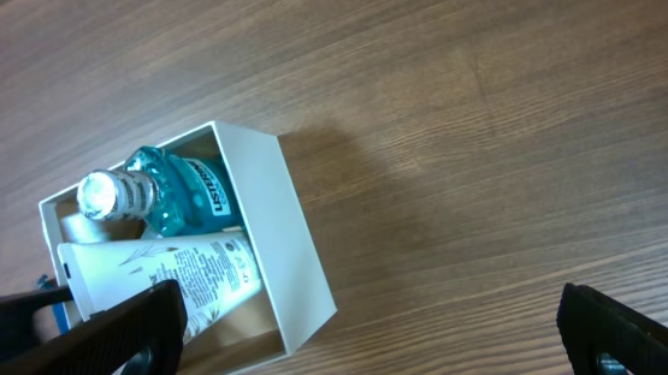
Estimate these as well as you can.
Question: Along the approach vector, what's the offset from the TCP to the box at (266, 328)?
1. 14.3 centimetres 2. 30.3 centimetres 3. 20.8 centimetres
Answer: 3. 20.8 centimetres

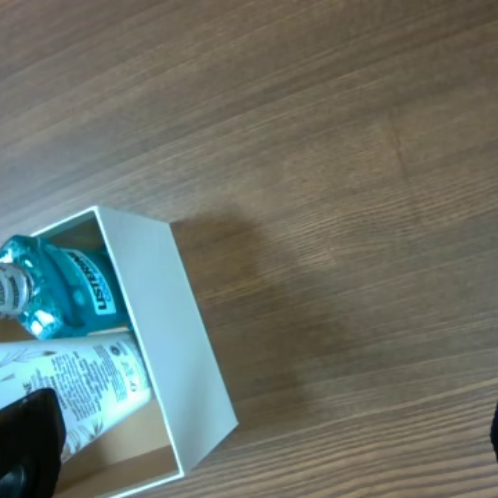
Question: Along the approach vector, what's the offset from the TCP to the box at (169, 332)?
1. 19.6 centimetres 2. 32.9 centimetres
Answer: 1. 19.6 centimetres

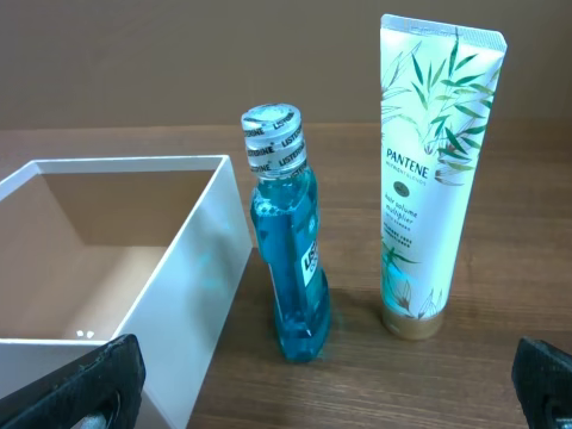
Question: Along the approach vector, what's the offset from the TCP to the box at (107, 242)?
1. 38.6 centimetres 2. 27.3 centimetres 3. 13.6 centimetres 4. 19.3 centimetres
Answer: 2. 27.3 centimetres

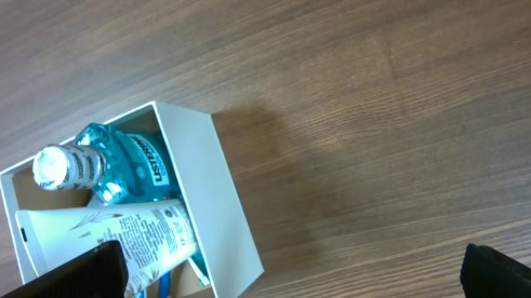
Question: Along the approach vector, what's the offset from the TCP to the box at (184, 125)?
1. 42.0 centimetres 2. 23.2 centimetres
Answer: 2. 23.2 centimetres

